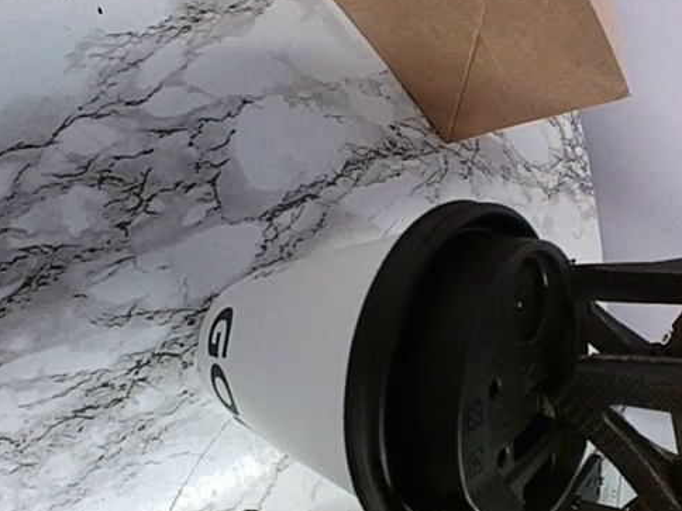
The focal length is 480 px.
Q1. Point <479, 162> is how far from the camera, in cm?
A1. about 31.2 centimeters

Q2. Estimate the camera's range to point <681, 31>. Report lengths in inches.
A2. about 15.9 inches

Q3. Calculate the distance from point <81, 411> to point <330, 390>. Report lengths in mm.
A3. about 106 millimeters

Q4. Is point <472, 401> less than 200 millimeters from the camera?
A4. yes

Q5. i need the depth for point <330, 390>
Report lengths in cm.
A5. about 9.2 centimeters

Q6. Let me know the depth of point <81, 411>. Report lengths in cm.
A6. about 14.4 centimeters

